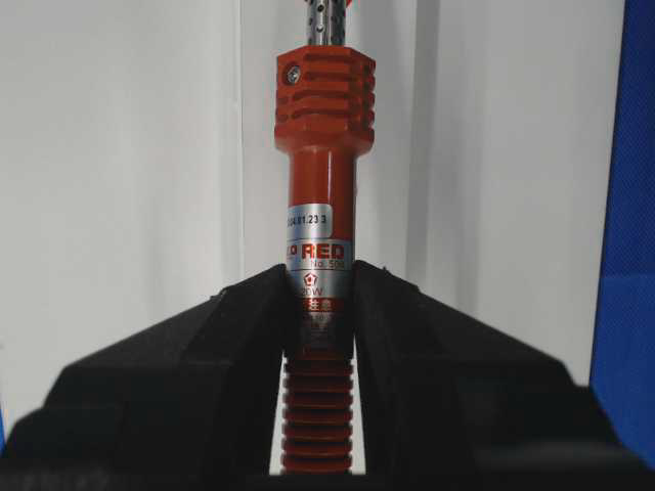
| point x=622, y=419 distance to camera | 294 mm. |
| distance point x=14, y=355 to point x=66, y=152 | 72 mm. |
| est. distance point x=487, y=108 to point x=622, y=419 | 155 mm. |
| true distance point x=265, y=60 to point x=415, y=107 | 56 mm. |
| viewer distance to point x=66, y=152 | 215 mm. |
